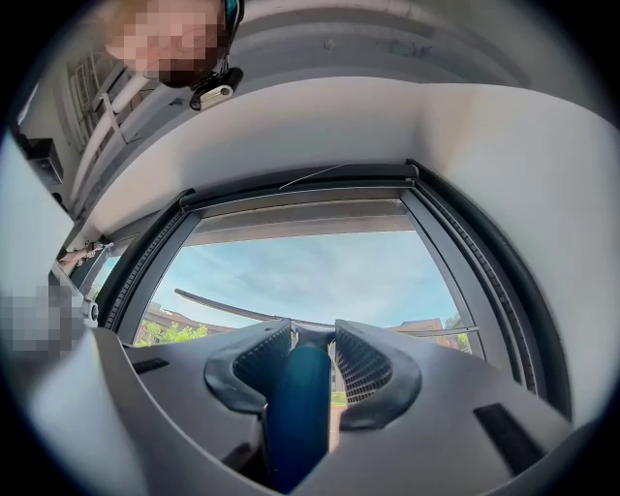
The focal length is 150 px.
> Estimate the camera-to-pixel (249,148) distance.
44.9 cm
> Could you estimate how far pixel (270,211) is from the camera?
53.1 cm
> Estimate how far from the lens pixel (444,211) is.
25.4 cm
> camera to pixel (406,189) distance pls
38.7 cm
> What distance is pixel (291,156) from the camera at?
47.5 cm
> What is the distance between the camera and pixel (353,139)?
42.2 cm
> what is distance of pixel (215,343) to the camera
5.9 cm
